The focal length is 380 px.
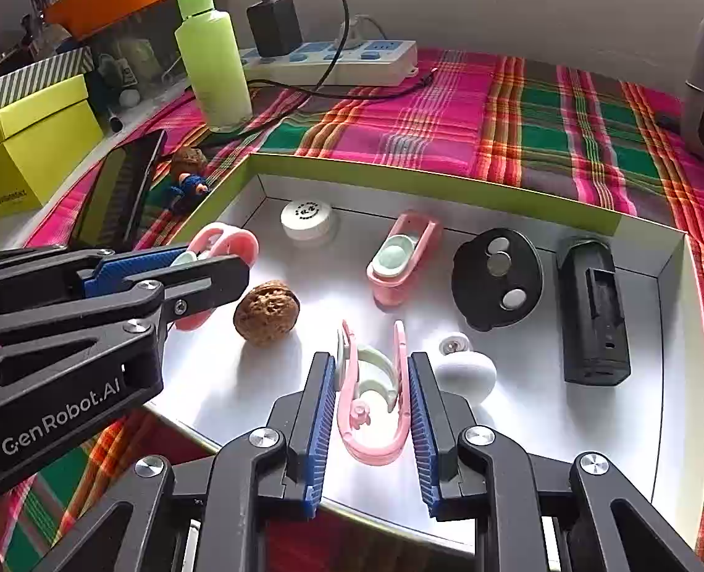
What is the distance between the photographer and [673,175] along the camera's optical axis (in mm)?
198

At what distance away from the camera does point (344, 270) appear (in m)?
0.190

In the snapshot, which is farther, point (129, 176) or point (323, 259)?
point (129, 176)

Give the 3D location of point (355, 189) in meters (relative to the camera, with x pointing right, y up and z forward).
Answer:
(0.002, 0.051, 0.197)

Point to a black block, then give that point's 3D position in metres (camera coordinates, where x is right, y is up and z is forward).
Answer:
(595, 312), at (0.094, -0.011, 0.126)

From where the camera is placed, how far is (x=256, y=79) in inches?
14.14

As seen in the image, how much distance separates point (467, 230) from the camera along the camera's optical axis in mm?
185

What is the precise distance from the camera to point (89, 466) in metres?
0.142

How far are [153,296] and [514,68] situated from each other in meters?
0.393

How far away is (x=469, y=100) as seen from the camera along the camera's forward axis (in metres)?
0.286

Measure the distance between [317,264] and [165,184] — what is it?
0.173m

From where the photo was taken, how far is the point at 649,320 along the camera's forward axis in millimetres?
140

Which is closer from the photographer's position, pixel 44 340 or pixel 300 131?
pixel 44 340

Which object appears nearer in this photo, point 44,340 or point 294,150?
point 44,340

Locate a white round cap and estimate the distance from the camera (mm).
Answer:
(309, 221), 187 mm

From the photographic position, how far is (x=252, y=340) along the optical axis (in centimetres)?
15.9

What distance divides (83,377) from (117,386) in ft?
0.033

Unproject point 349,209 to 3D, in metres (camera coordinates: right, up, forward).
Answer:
(-0.002, 0.043, 0.211)

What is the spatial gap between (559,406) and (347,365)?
0.088 m
